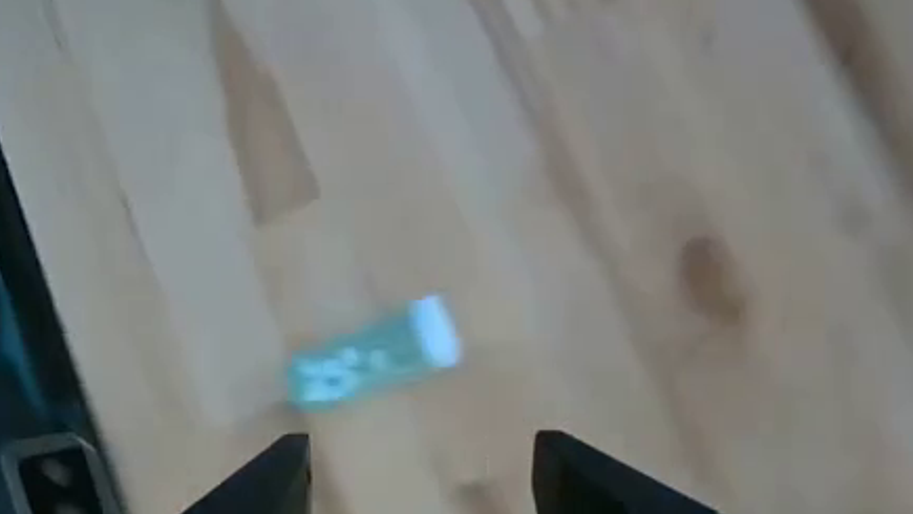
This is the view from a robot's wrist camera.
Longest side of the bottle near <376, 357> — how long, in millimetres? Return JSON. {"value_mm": 68}
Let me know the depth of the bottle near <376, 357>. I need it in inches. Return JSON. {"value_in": 9.9}
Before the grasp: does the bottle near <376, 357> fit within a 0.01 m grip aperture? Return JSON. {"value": false}
